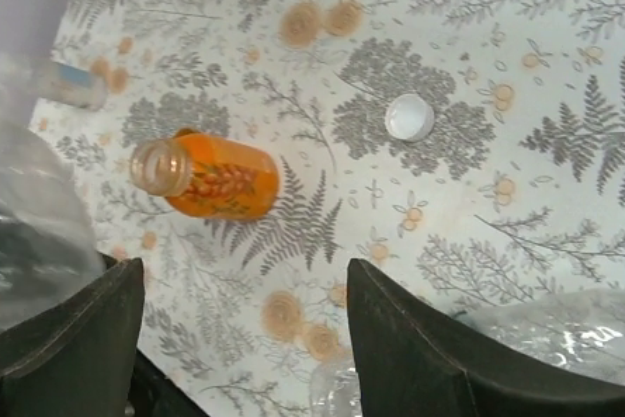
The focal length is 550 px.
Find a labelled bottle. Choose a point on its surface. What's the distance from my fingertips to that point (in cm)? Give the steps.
Where the fingertips would meet: pixel (243, 273), depth ≈ 14.9 cm
Labelled bottle: pixel (209, 176), depth ≈ 39.3 cm
Ahead = object depth - fingertip depth = 39.3 - 14.9 = 24.4 cm
Right of the fingertips ≈ -2.6 cm
Down from the fingertips ≈ -3.8 cm
Distance = √(ahead² + right² + down²) = √(24.4² + (-2.6)² + (-3.8)²) = 24.8 cm
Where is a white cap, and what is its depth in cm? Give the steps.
Location: (409, 115)
Edges: (385, 117), (433, 117)
Apparent size = 433 - 385 = 48 px
Actual size ≈ 3.4 cm
Depth = focal length × actual size / apparent size = 550 × 3.4 / 48 = 39.0 cm
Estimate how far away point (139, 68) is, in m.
0.585
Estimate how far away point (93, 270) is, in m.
0.205
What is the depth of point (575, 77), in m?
0.322
